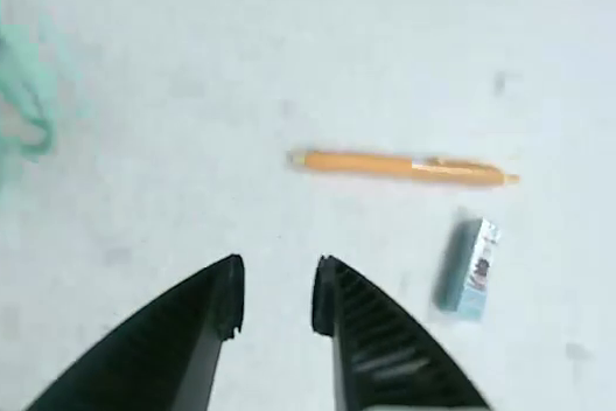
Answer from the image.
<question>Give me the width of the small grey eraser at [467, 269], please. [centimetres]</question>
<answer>2.9 centimetres</answer>
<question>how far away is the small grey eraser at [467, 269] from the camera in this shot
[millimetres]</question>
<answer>328 millimetres</answer>
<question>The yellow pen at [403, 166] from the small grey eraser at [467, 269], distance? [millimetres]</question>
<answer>75 millimetres</answer>
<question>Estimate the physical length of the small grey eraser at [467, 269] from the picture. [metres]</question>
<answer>0.066 metres</answer>
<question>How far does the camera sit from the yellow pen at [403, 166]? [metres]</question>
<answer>0.335 metres</answer>
